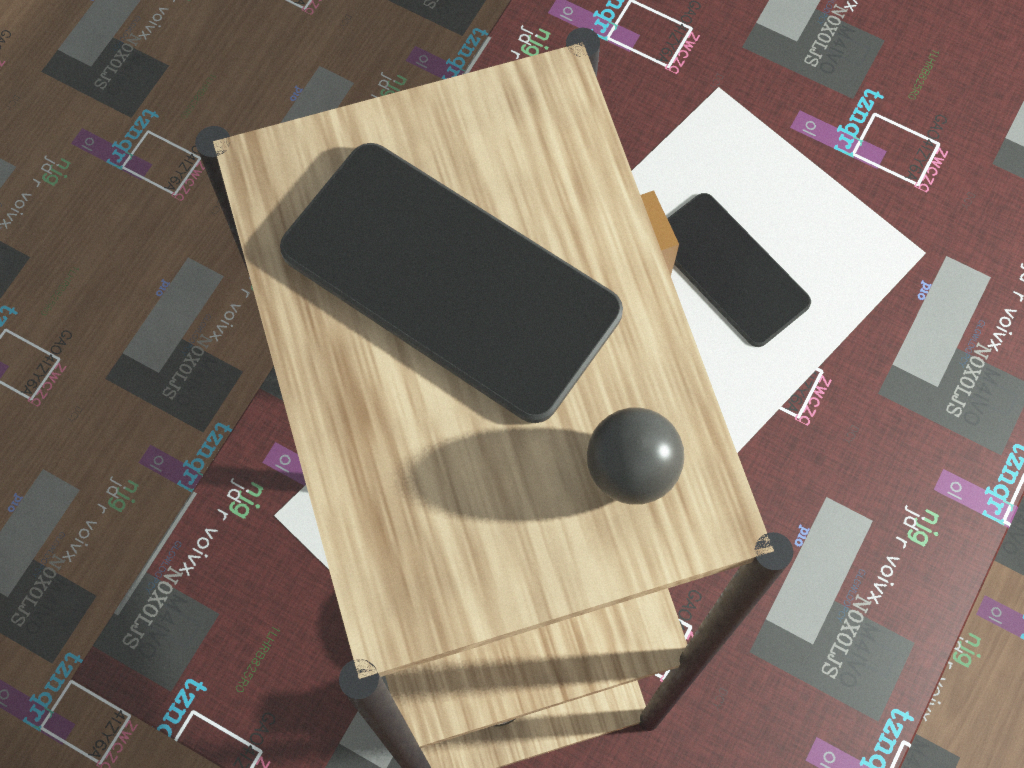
Let me know the depth of the ball at pixel (635,456). [metres] Reply in plain English.

Somewhere near 0.63 metres.

Let me know the depth of the phone at pixel (735,271). [metres] Reply in plain English.

Somewhere near 1.38 metres.

Let me know the depth of the spot at pixel (223,236). [metres] Reply in plain English.

Somewhere near 2.28 metres.

Let me know the depth of the spot at pixel (741,433). [metres] Reply in plain English.

Somewhere near 1.33 metres.

Let me know the depth of the spot at pixel (199,354). [metres] Reply in plain English.

Somewhere near 2.21 metres.

Let me know the depth of the spot at pixel (328,147). [metres] Reply in plain English.

Somewhere near 0.72 metres.

Can you tell if the spot at pixel (1013,251) is closer to the camera than the spot at pixel (96,482)? Answer yes or no.

yes

If you measured straight from the phone at pixel (735,271) to the ball at pixel (635,456) with a ruler, what would you get in metres? Reply in plain English.

Straight line: 0.78 metres.

